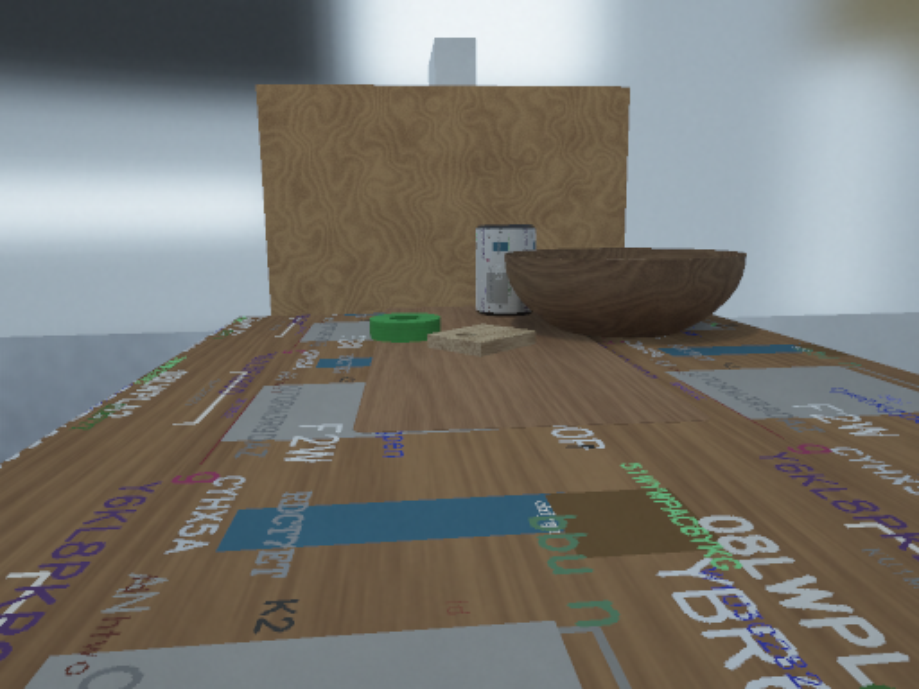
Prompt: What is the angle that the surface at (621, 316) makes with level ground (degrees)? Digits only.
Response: 45

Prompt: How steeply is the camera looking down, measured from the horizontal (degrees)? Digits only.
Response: 11

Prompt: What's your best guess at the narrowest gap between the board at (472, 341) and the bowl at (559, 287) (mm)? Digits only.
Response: 34

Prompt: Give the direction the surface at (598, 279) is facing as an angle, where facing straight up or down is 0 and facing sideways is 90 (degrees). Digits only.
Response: 79

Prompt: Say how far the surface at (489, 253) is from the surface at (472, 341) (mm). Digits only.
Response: 244

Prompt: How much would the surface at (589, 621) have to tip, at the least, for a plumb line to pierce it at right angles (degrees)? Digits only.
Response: 0

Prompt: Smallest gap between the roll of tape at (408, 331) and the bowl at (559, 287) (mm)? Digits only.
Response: 83

